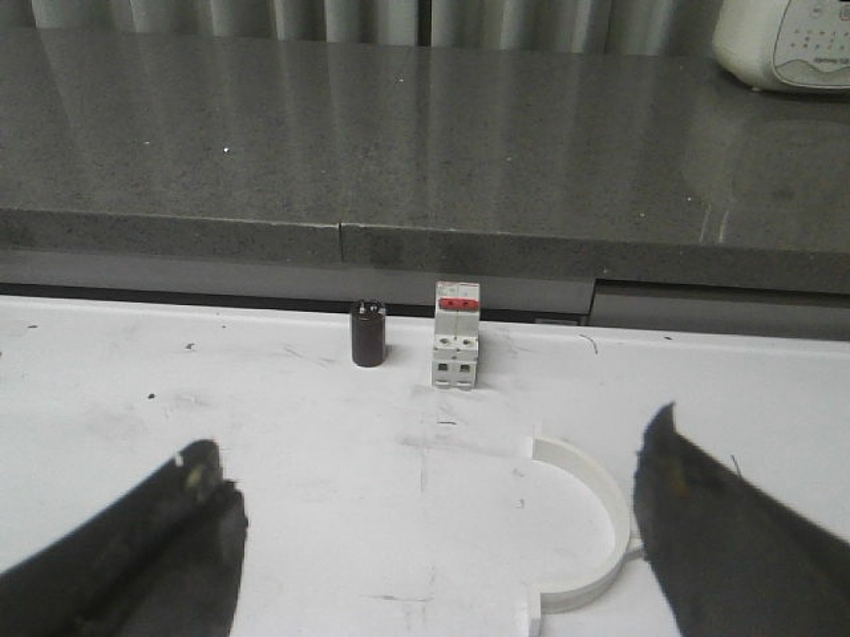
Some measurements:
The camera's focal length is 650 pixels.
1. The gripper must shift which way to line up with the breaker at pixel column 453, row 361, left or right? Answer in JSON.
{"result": "right"}
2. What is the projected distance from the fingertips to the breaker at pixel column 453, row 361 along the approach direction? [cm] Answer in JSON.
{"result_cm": 37.0}
